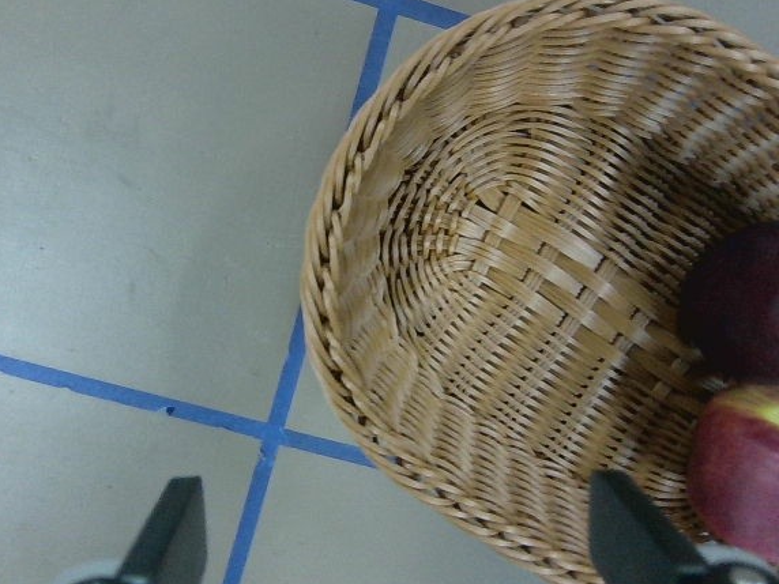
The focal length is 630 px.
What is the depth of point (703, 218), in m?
0.331
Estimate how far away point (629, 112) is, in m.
0.311
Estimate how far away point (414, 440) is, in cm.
29.4
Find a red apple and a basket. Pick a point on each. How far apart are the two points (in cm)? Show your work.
Red apple: pixel (734, 458), depth: about 29.6 cm
Basket: pixel (523, 198), depth: about 32.1 cm
Difference in the image plane: about 15.5 cm
Depth difference = 32.1 - 29.6 = 2.5 cm
Straight-line distance = sqrt(difference in the image plane^2 + depth difference^2) = sqrt(15.5^2 + 2.5^2) = 15.7 cm
